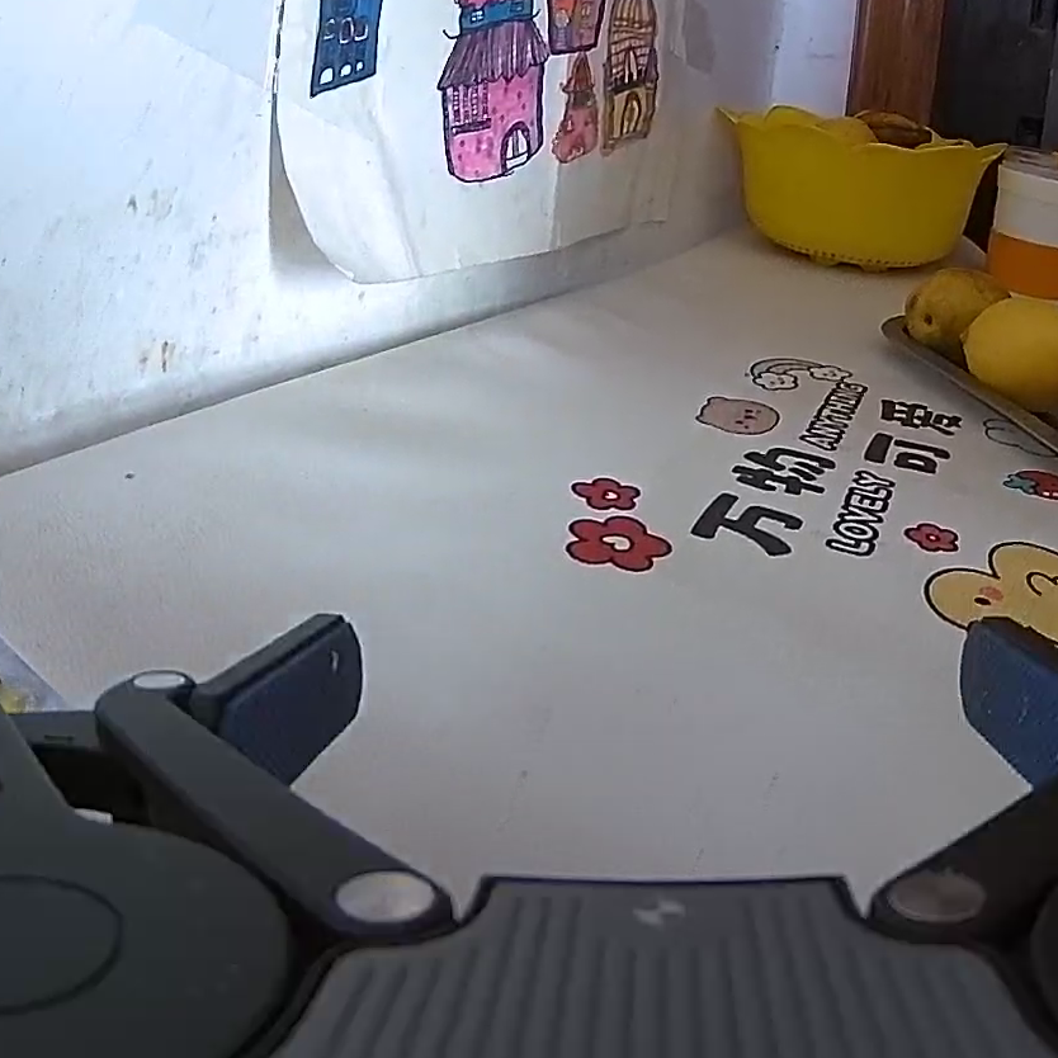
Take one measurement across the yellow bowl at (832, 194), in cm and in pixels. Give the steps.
Physical span ~ 16.7 cm
Edge pixels: (742, 173), (967, 215)
Apparent span = sqrt((967 - 742)**2 + (215 - 173)**2) = 229 px
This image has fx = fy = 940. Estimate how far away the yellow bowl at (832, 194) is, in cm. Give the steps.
Distance = focal length * physical span / apparent span = 940 * 16.7 / 229 = 68.6 cm
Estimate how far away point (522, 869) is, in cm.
15.9
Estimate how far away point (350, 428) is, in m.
0.303
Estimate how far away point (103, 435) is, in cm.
26.2
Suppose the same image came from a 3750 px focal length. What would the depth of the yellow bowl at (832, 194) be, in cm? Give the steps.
Distance = focal length * physical span / apparent span = 3750 * 16.7 / 229 = 273.5 cm
